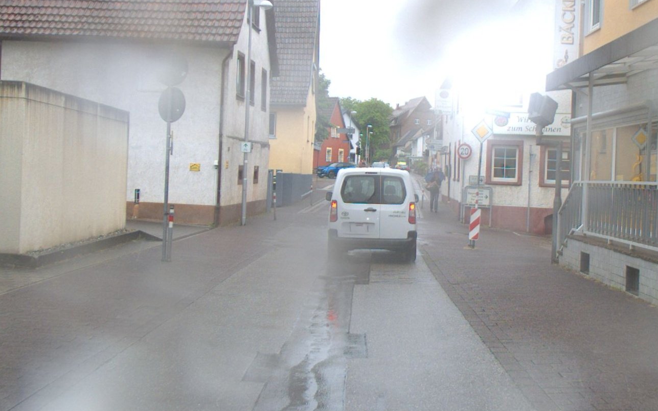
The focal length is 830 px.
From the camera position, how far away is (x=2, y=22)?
24774 mm

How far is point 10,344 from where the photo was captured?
7374mm

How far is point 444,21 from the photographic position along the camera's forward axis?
20503 mm

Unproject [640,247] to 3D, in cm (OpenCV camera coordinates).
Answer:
(452, 58, 1177)

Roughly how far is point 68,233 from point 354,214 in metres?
5.11

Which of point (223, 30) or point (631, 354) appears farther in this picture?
point (223, 30)

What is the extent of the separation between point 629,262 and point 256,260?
7156 mm

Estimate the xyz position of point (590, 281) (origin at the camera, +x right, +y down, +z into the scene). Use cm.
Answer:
(404, 113, 1260)

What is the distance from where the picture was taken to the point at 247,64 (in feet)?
85.9

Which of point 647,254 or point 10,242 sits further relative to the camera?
point 10,242

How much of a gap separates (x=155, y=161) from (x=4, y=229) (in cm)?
1190

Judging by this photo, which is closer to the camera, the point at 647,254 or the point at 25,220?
the point at 647,254

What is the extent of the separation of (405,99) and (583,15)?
15.8 feet

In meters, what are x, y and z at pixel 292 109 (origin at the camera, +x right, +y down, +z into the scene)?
(-1.77, -4.43, 39.74)

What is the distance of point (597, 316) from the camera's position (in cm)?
950

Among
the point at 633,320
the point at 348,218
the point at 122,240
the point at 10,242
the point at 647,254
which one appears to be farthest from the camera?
the point at 122,240

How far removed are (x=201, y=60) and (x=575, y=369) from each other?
740 inches

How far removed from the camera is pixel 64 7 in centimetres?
2501

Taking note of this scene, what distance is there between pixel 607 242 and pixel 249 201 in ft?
54.6

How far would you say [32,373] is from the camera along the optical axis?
6336mm

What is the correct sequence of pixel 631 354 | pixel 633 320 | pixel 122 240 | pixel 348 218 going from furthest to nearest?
1. pixel 122 240
2. pixel 348 218
3. pixel 633 320
4. pixel 631 354

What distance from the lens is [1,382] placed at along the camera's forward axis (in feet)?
19.9

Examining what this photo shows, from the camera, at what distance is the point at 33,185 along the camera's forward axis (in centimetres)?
1274
